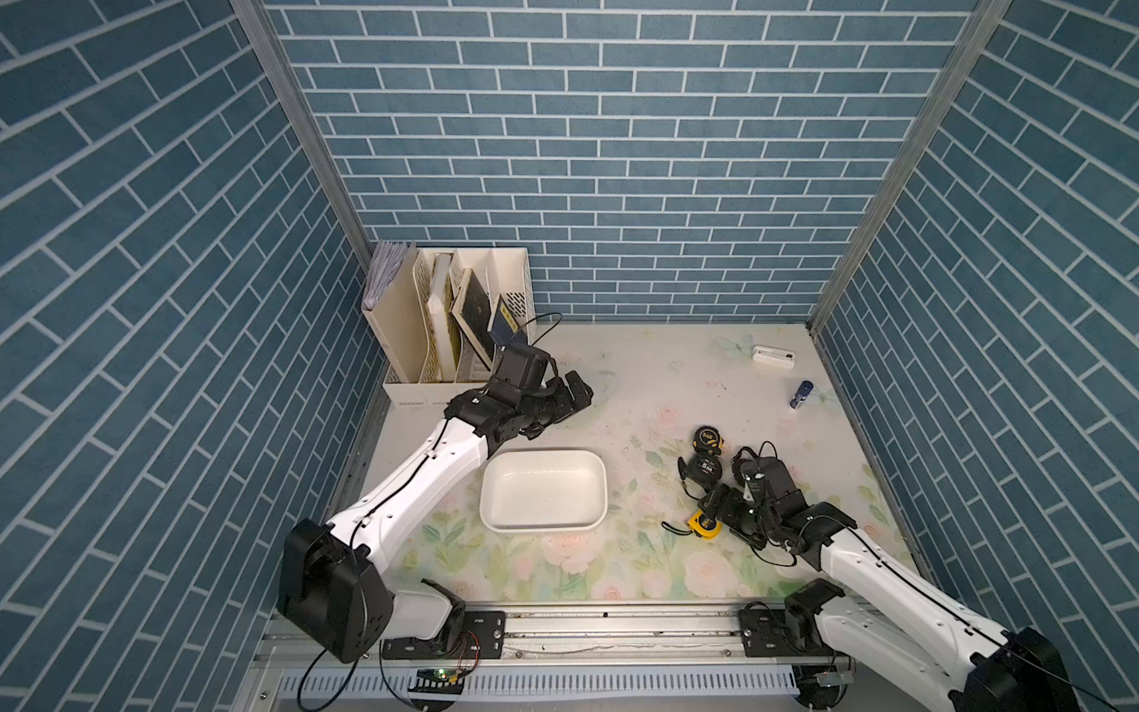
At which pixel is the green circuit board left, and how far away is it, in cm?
(439, 680), 72.7 cm
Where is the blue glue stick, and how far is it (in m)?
(806, 387), 0.992 m
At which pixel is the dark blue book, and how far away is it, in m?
(509, 335), 1.081 m
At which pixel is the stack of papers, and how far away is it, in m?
(388, 257), 0.944 m
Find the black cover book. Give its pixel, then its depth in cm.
(471, 311), 100.9 cm
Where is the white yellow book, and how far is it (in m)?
(444, 307), 0.900 m
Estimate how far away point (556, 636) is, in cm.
76.7
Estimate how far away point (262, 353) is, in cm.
74.7
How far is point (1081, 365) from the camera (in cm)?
59.3
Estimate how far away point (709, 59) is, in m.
0.78
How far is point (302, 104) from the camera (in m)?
0.81
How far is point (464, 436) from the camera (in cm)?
52.7
